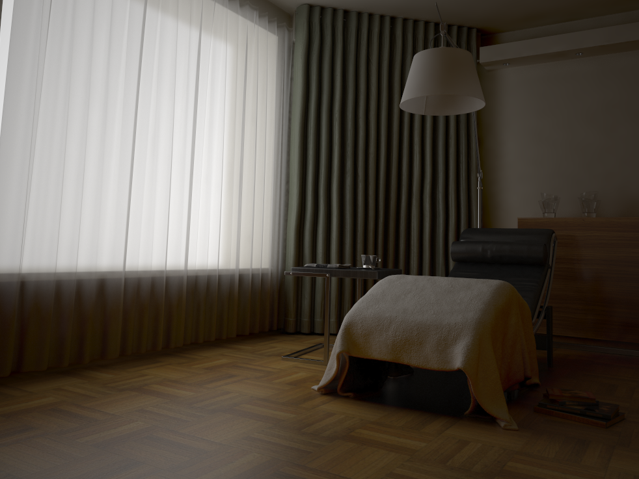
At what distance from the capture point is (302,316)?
4242 millimetres

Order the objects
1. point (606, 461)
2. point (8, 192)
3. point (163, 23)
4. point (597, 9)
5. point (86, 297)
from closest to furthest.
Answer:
point (606, 461) < point (8, 192) < point (86, 297) < point (163, 23) < point (597, 9)

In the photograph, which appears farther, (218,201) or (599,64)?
(599,64)

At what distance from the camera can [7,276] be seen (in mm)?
2519

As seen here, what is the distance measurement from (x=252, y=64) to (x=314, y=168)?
2.86 ft

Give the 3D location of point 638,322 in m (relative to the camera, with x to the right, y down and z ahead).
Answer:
(2.06, 0.53, 3.76)

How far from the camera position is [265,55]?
159 inches

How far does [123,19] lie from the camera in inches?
118

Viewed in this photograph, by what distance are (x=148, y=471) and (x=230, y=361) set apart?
5.15 feet

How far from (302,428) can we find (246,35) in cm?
275

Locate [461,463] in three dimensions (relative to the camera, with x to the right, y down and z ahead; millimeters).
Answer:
(428, 670, 1790)

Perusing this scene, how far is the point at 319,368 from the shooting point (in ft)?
10.1

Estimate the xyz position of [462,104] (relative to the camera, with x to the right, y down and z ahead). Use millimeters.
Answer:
(803, -759, 3176)

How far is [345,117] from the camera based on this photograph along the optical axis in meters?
4.33

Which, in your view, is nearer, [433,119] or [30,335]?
[30,335]

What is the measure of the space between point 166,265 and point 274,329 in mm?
1167

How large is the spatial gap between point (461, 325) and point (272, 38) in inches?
108

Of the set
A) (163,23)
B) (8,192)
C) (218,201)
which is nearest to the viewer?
(8,192)

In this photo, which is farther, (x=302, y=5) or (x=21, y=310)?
(x=302, y=5)

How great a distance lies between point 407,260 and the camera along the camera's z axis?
4554 millimetres

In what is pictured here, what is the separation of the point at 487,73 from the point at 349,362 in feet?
10.6

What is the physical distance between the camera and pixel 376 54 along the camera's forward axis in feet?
14.3

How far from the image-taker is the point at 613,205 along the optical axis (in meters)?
4.24
